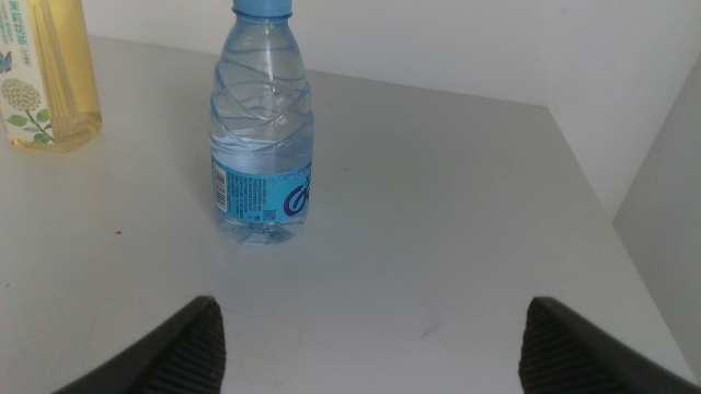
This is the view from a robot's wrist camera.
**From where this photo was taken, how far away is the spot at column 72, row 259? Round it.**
Around 12 inches.

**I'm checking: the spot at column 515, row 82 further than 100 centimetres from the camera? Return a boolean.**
false

